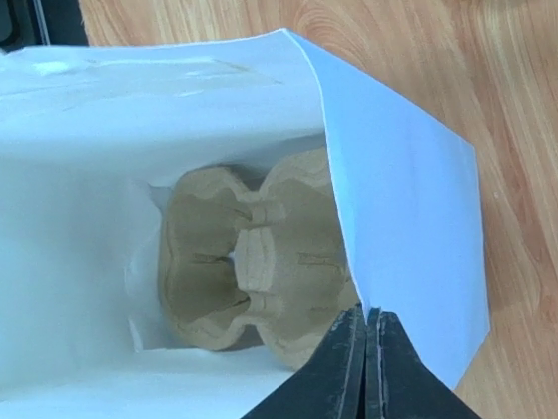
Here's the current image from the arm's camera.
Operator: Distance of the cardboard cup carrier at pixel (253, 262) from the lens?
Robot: 38.8 centimeters
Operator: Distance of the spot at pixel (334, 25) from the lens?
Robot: 46.3 centimeters
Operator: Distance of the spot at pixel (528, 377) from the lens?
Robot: 39.7 centimeters
